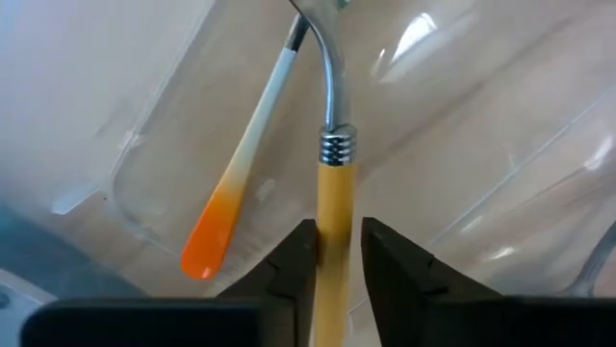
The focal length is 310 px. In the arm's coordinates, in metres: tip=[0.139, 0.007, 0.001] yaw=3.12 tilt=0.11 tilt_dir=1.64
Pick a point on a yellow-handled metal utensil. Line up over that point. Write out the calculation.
Yellow-handled metal utensil: pixel (335, 188)
Going straight down, the gripper lands at: (339, 230)
Error right in the image ≈ -0.002 m
Error up in the image ≈ 0.022 m
Image right, in the arm's axes = (cos(yaw), sin(yaw)) = (cos(3.12), sin(3.12)) = (-1.000, 0.022)
Image up, in the arm's axes = (-sin(yaw), cos(yaw)) = (-0.022, -1.000)
Move = error right × image right + error up × image up = -0.002 × (-1.000, 0.022) + 0.022 × (-0.022, -1.000) = (0.002, -0.022) m
Goal = tip + move = (0.139, 0.007) + (0.002, -0.022) = (0.141, -0.015) m
Length of the move = √(0.002² + (-0.022)²) = 0.022 m
Lined up already (within 0.02 m)? 0.022 ≥ 0.02, so no
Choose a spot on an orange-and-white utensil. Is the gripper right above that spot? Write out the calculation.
Orange-and-white utensil: pixel (241, 165)
Going straight down, the gripper lands at: (339, 230)
Error right in the image ≈ -0.034 m
Error up in the image ≈ 0.019 m
Image right, in the arm's axes = (cos(yaw), sin(yaw)) = (cos(3.12), sin(3.12)) = (-1.000, 0.022)
Image up, in the arm's axes = (-sin(yaw), cos(yaw)) = (-0.022, -1.000)
Move = error right × image right + error up × image up = -0.034 × (-1.000, 0.022) + 0.019 × (-0.022, -1.000) = (0.034, -0.020) m
Goal = tip + move = (0.139, 0.007) + (0.034, -0.020) = (0.173, -0.013) m
Length of the move = √(0.034² + (-0.020)²) = 0.039 m
Lined up (within 0.02 m)? 0.039 ≥ 0.02, so no
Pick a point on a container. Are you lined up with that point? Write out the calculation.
Container: pixel (144, 188)
Going straight down, the gripper lands at: (339, 230)
Error right in the image ≈ -0.074 m
Error up in the image ≈ 0.008 m
Image right, in the arm's axes = (cos(yaw), sin(yaw)) = (cos(3.12), sin(3.12)) = (-1.000, 0.022)
Image up, in the arm's axes = (-sin(yaw), cos(yaw)) = (-0.022, -1.000)
Move = error right × image right + error up × image up = -0.074 × (-1.000, 0.022) + 0.008 × (-0.022, -1.000) = (0.074, -0.010) m
Goal = tip + move = (0.139, 0.007) + (0.074, -0.010) = (0.213, -0.003) m
Length of the move = √(0.074² + (-0.010)²) = 0.075 m
Lined up (within 0.02 m)? 0.075 ≥ 0.02, so no
